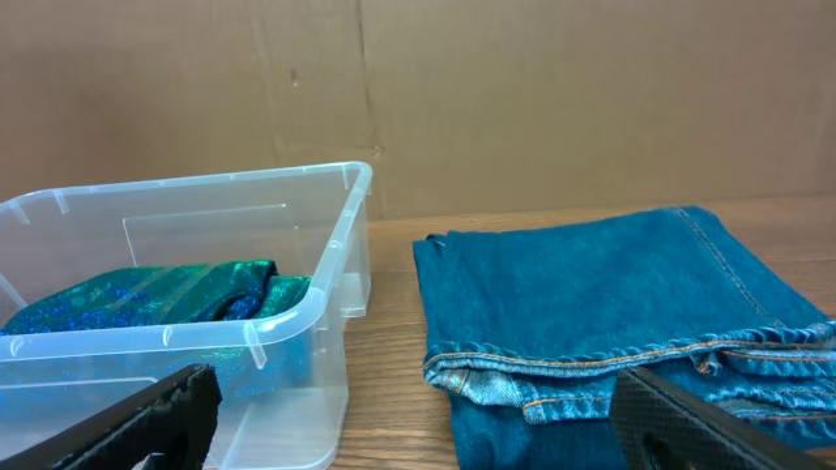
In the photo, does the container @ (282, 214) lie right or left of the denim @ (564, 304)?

Left

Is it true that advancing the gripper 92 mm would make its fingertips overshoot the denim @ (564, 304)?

No

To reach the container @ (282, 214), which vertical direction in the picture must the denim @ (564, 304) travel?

Up

